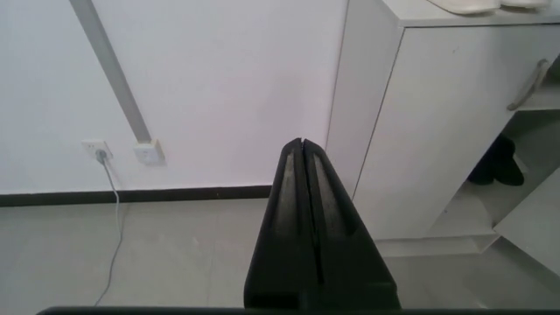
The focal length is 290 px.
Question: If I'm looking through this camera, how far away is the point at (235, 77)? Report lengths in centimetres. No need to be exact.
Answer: 69cm, roughly.

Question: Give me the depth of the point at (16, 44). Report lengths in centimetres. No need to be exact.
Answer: It's 62cm away.

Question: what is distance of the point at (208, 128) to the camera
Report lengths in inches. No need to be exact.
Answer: Around 31in.

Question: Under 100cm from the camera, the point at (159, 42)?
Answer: yes

